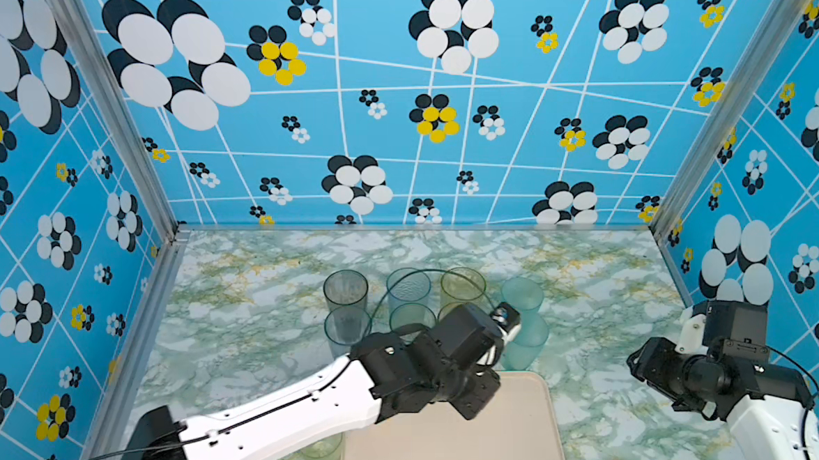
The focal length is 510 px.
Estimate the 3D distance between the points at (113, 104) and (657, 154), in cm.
111.7
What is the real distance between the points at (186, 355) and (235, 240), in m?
0.312
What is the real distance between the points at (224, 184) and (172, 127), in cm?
16.4
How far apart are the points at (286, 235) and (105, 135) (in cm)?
42.1
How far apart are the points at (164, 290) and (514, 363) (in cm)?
76.4
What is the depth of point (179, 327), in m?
1.053
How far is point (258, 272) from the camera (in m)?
1.144
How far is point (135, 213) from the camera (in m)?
1.129
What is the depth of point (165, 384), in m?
0.977
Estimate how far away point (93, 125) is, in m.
0.964
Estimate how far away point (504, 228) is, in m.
1.233
